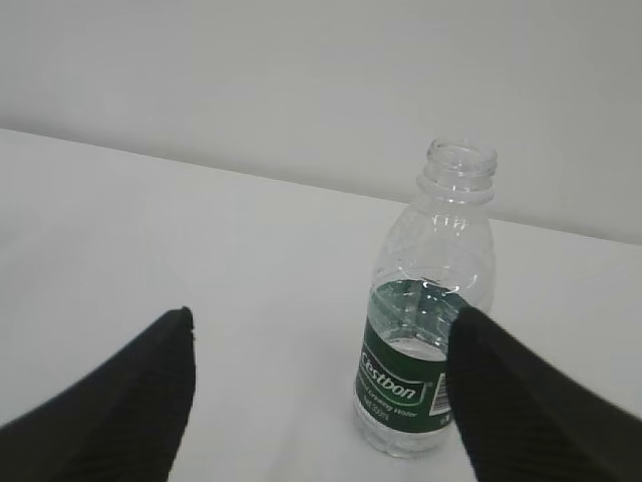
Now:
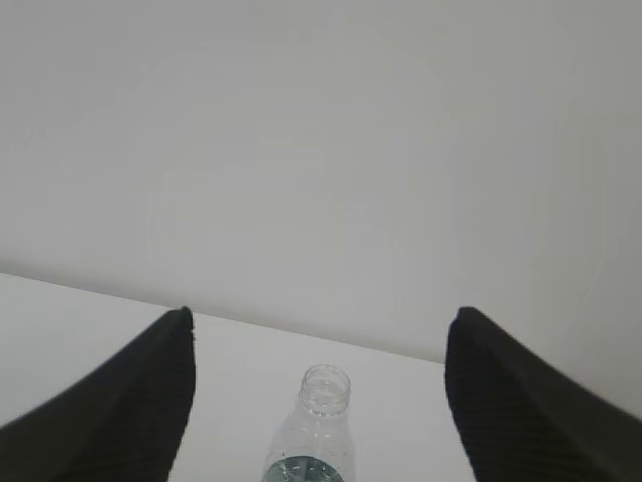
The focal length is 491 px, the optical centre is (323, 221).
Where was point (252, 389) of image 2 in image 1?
[343, 251]
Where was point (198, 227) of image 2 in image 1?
[275, 81]
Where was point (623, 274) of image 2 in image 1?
out of view
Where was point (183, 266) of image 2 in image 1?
[261, 131]
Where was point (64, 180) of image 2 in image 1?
[131, 33]
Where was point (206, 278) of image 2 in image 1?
[286, 145]
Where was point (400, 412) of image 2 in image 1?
[519, 278]
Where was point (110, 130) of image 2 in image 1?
out of view
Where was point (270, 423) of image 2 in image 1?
[366, 282]
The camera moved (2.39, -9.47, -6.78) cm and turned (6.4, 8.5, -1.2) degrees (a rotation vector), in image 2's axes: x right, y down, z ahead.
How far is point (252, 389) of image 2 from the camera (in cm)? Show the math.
Match in image 1: (343, 251)
Lens distortion: small
Corrected for the turn = (343, 251) rotated by (-6.4, -8.5, 1.2) degrees = (268, 307)
Shift in y = 307 - 389 = -82 px
Pixels from centre = 307 - 221 = 86 px
Depth = (focal length * move down - pixels from centre * move ahead) / shift = (491 * (-9.47) - 86 * (-6.78)) / (-82) = (-4649.77 - (-583.08)) / (-82) = -4066.69 / (-82) = 49.6 cm
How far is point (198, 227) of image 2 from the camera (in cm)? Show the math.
Match in image 1: (275, 81)
Lens distortion: small
Corrected for the turn = (275, 81) rotated by (-6.4, -8.5, 1.2) degrees = (204, 134)
Shift in y = 134 - 227 = -93 px
Pixels from centre = 134 - 221 = -87 px
Depth = (focal length * move down - pixels from centre * move ahead) / shift = (491 * (-9.47) - (-87) * (-6.78)) / (-93) = (-4649.77 - 589.86) / (-93) = -5239.63 / (-93) = 56.3 cm
